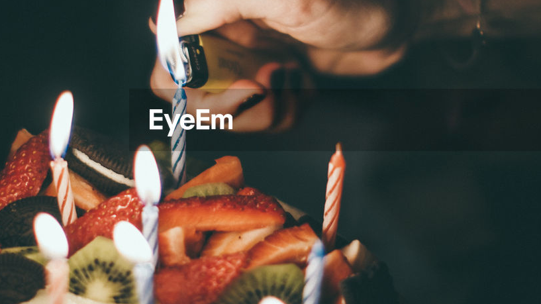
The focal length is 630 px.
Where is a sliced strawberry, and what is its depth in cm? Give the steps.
Pixel: (222, 213)
Edges: (159, 214), (284, 213)
Apparent size = sqrt((284 - 159)^2 + (214 - 213)^2) = 125 px
Real size ≈ 4.5 cm
Distance = focal length * real size / apparent size = 630 * 4.5 / 125 = 22.7 cm
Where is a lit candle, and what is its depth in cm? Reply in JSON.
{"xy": [177, 75], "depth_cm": 24.0}
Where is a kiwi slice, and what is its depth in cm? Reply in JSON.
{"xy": [258, 290], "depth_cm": 20.0}
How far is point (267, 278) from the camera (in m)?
0.201
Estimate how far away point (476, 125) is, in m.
0.356
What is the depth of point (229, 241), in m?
0.225
